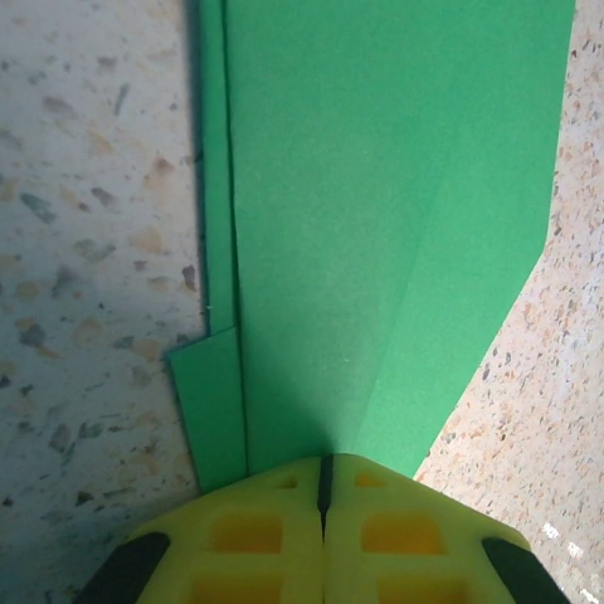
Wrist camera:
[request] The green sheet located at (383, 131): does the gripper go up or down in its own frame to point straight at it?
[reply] up
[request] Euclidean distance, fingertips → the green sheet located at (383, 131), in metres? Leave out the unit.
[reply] 0.064
